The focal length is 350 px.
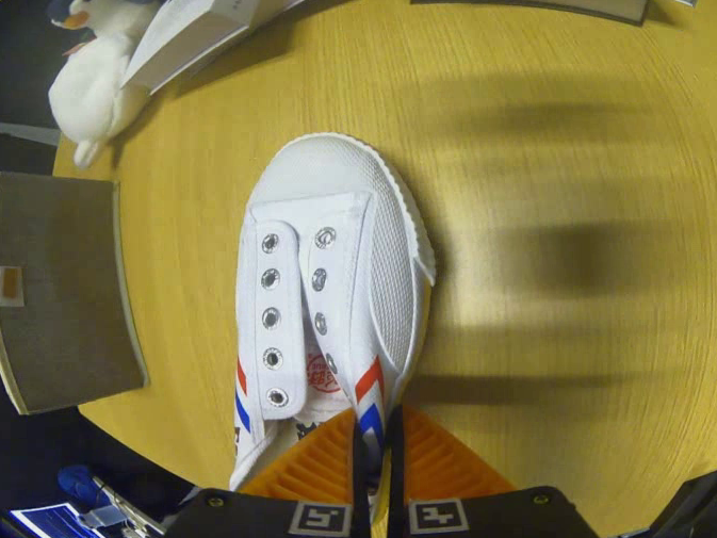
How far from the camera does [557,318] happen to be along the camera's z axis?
165 mm

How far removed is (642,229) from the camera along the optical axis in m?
0.141

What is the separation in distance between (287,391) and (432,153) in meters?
0.164

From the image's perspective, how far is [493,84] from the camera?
0.564ft

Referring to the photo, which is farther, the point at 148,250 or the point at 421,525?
the point at 148,250

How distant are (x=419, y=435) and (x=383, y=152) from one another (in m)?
0.178

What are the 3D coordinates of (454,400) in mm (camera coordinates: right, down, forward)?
(57, 90, 191)

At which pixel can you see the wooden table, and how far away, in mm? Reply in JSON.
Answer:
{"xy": [592, 196], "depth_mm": 153}

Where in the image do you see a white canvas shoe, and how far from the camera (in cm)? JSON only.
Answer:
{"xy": [326, 281], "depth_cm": 13.3}

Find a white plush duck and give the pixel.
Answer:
(97,68)

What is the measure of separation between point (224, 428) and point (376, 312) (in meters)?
0.261

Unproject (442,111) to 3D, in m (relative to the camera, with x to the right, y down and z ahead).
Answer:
(0.049, -0.110, 0.187)

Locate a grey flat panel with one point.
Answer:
[54, 292]

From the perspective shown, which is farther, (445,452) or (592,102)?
(592,102)

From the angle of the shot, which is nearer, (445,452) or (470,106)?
(445,452)

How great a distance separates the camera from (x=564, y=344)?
163 mm

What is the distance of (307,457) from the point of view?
0.325 feet

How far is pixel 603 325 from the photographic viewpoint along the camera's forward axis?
15.3cm

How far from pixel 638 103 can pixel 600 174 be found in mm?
66

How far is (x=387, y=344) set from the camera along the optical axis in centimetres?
12.5

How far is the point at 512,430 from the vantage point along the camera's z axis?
0.175 m
